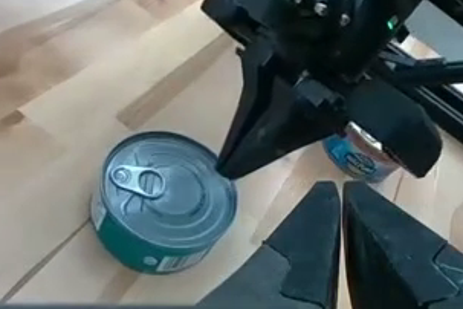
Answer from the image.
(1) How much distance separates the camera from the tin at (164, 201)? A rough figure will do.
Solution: 294 millimeters
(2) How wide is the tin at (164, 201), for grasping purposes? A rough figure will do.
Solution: 81 millimeters
